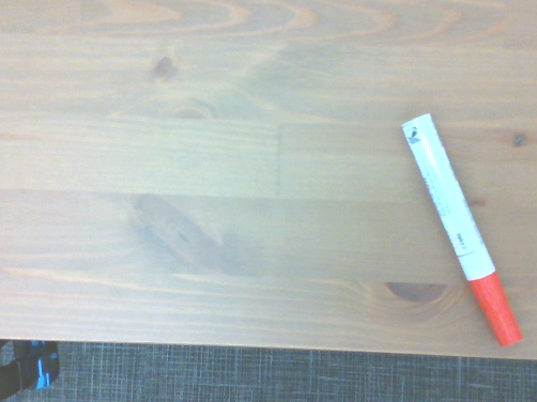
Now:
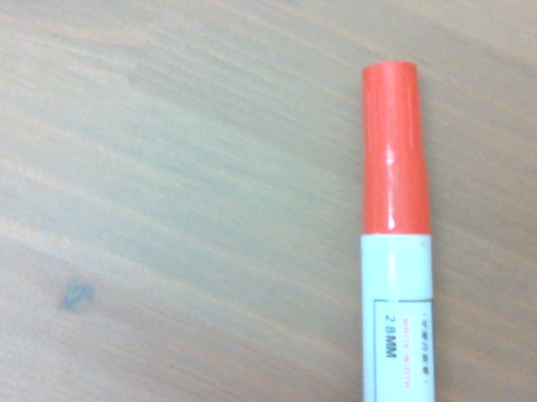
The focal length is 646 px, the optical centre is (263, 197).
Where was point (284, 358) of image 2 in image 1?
out of view
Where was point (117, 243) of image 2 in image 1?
[526, 113]
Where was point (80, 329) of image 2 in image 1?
[526, 152]
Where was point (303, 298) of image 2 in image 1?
out of view
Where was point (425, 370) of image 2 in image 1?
out of view
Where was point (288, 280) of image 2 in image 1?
out of view
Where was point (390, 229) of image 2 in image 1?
out of view
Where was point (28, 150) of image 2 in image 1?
[474, 91]
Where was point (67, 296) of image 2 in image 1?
[515, 141]
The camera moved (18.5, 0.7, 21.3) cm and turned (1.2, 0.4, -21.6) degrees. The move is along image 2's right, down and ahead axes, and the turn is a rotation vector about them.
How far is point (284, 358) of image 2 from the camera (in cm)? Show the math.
Same point in image 1: out of view, so can't triangulate
Estimated depth ≈ 15.3 cm
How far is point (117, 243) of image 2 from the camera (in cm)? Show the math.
Same point in image 1: (526, 113)
Lens distortion: small
Corrected for the turn = (526, 113) rotated by (-1.2, -0.4, 21.6) degrees = (531, 228)
Shift in x = 531 - 117 = 414 px
Pixels from centre = 531 - 263 = 268 px
Depth = (focal length · move right - pixels from centre · move ahead) / shift = (646 · 18.5 - 268 · 21.3) / 414 = (11951 - 5708.4) / 414 = 6242.6 / 414 = 15.1 cm
